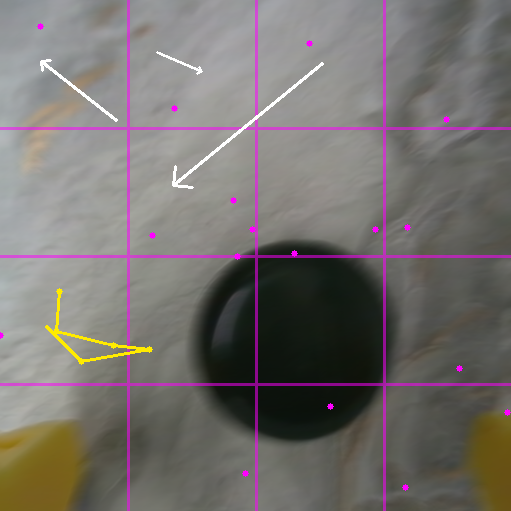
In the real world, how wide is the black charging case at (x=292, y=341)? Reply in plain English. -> The black charging case at (x=292, y=341) measures 4.8cm across.
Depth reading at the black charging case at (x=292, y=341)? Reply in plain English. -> The depth of the black charging case at (x=292, y=341) is 10.2cm.
